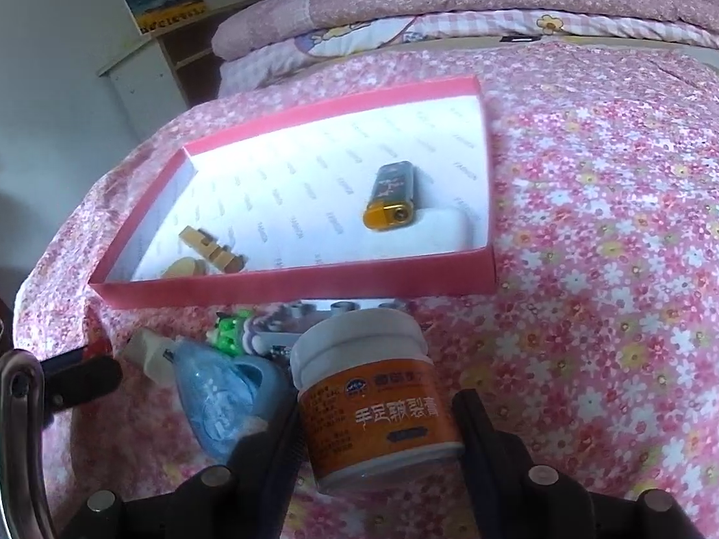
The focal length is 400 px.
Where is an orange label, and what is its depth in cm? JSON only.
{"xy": [362, 413], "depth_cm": 9.2}
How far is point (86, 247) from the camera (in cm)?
33.7
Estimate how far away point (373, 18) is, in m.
0.672
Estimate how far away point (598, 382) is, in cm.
14.4
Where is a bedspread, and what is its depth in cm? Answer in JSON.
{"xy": [665, 334], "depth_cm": 14.3}
